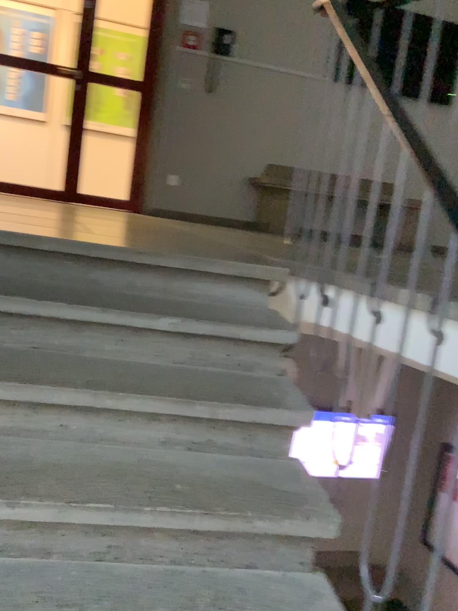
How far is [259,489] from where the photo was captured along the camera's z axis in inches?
65.1

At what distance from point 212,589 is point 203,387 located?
1.90 ft

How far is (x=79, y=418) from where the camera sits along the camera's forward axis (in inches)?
68.1

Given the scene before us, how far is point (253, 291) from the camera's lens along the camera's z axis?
233 centimetres

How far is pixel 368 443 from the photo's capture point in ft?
5.16

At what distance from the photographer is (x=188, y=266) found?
2.34 metres

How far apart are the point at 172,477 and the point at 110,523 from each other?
21 cm

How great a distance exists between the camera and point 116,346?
2.00 meters

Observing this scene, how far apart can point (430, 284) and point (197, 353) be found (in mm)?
780

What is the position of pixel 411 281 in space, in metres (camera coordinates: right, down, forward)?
(0.50, -0.06, 1.81)

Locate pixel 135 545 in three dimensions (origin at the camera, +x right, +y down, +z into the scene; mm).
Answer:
(-215, 551, 1506)

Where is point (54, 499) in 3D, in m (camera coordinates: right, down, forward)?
(-0.39, 0.43, 1.46)

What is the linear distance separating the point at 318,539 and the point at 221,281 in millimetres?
1062

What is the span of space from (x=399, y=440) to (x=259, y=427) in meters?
0.63

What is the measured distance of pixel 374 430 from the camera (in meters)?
1.58

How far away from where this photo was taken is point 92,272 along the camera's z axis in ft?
7.33

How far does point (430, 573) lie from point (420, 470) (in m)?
0.19

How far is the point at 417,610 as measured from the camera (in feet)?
4.06
